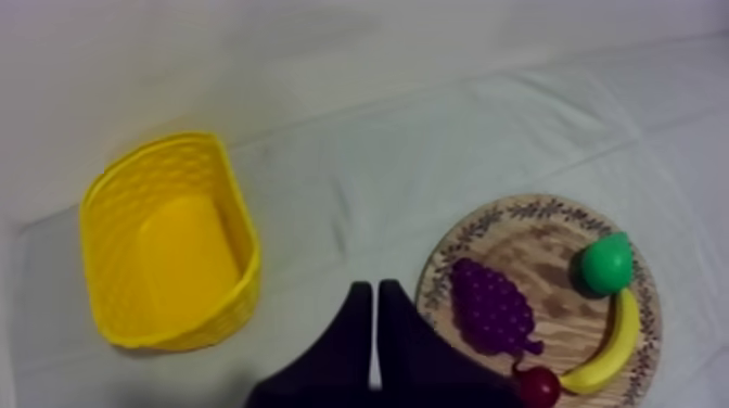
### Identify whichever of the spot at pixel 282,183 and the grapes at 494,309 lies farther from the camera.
spot at pixel 282,183

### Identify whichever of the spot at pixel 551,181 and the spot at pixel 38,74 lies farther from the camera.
spot at pixel 551,181

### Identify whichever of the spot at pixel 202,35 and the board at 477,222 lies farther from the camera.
board at 477,222

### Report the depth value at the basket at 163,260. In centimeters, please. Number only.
49

